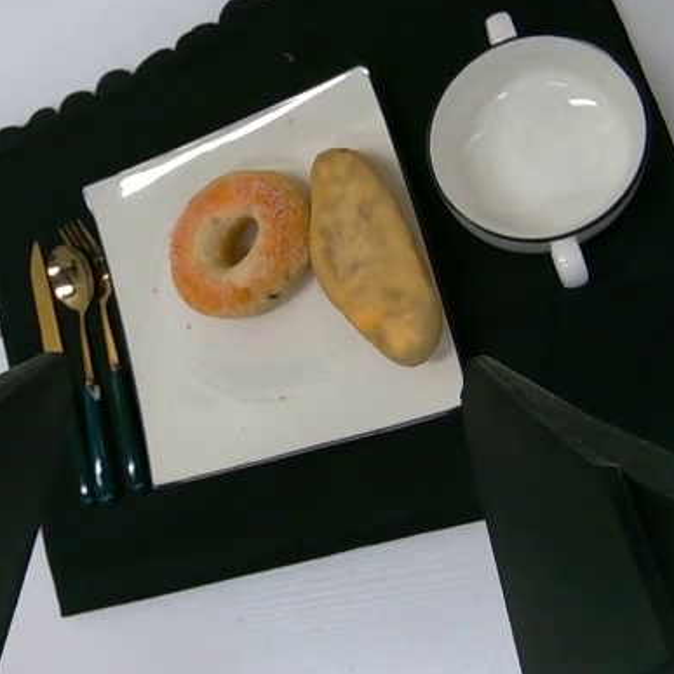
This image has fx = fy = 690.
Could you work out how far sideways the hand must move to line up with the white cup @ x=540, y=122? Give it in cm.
14.0 centimetres to the right.
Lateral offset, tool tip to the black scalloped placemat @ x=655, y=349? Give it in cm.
19.4 centimetres to the right.
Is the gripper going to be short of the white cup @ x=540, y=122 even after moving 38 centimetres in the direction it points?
No.
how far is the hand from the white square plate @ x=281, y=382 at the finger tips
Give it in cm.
About 27.6 centimetres.
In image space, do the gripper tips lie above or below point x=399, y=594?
Above.
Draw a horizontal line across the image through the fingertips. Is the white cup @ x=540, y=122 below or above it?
Above.
